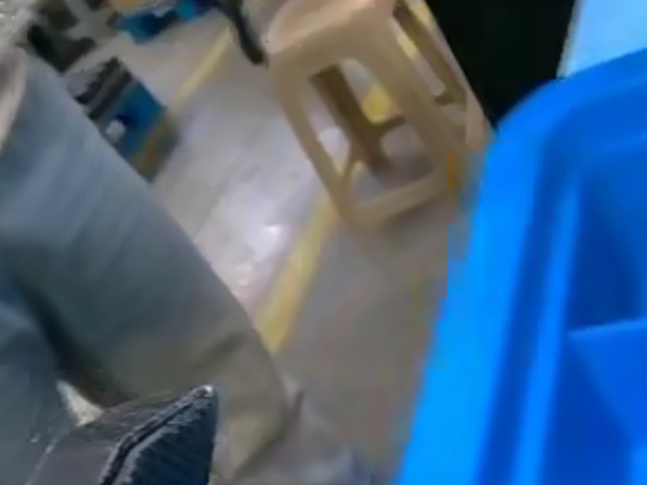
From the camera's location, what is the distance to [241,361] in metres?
0.884

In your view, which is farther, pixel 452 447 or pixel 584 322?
pixel 584 322

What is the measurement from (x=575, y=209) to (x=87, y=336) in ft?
2.145

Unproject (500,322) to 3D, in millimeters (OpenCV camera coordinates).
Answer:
(30, 14, 148)

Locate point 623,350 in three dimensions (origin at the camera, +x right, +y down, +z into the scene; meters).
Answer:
(0.052, 0.019, 0.151)

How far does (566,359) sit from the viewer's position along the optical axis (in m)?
0.151

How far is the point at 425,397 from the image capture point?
0.468ft

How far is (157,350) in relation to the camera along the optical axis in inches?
32.10

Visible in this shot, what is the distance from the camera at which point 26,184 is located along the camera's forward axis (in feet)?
2.207

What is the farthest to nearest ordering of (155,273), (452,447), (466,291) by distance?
(155,273) → (466,291) → (452,447)

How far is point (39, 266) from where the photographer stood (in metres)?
0.701

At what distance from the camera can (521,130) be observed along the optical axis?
18.5cm

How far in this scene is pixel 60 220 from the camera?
0.697 meters

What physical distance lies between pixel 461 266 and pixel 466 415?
0.036 metres

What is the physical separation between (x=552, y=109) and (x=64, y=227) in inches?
22.63

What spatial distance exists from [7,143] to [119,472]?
0.627 meters

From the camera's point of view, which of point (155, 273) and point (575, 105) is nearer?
point (575, 105)

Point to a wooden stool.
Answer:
[364,105]
